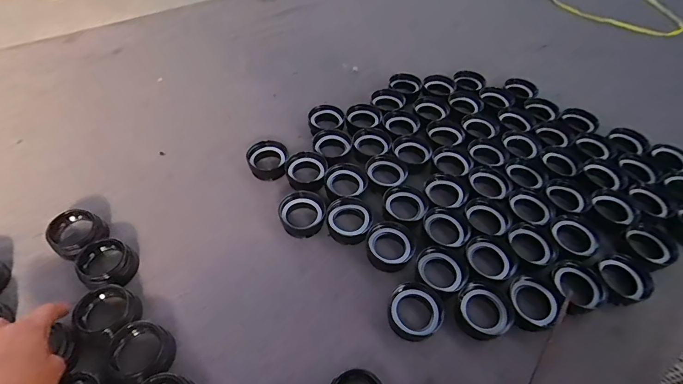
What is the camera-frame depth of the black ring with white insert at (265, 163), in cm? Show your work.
Edges: (245, 155), (289, 155)
Real size parallel to the image plane ≈ 7.2 cm
Size in the image = 289 - 245 = 44 px
Focal length ≈ 360 px
Depth = focal length * real size / size in the image = 360 * 7.2 / 44 = 58.9 cm
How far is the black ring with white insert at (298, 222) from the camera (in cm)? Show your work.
Edges: (278, 212), (325, 212)
Real size parallel to the image plane ≈ 7.0 cm
Size in the image = 325 - 278 = 47 px
Depth = focal length * real size / size in the image = 360 * 7.0 / 47 = 53.6 cm
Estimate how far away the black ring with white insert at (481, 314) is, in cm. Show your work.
Edges: (455, 312), (514, 312)
Real size parallel to the image plane ≈ 7.3 cm
Size in the image = 514 - 455 = 59 px
Depth = focal length * real size / size in the image = 360 * 7.3 / 59 = 44.5 cm
